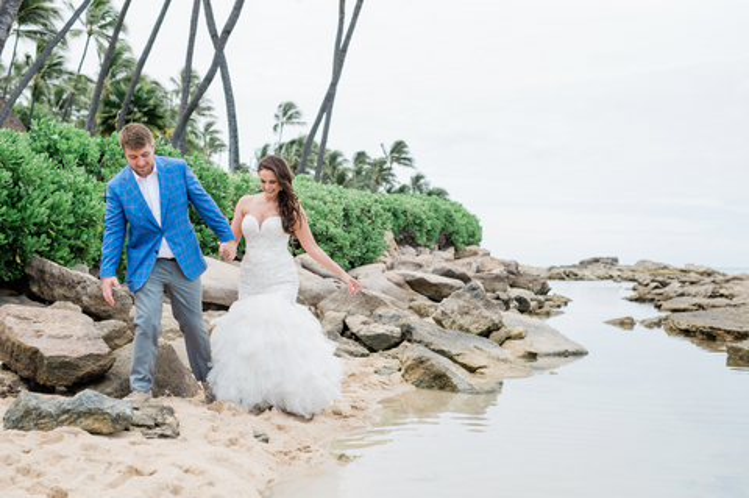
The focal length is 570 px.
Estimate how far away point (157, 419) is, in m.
4.133
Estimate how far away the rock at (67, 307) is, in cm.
571.5
